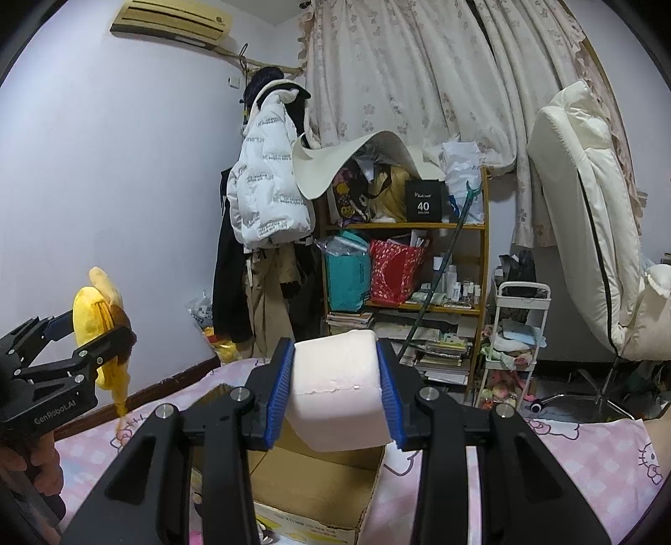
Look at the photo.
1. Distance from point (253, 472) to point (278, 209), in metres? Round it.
0.75 metres or so.
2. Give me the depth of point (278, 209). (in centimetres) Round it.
I'd say 83 centimetres.
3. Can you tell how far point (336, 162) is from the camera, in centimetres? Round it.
It's roughly 88 centimetres from the lens.
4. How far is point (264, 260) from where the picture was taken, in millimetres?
1121 millimetres, roughly.
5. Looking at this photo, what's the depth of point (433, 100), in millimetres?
I'd estimate 991 millimetres.
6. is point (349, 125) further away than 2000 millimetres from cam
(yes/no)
No.
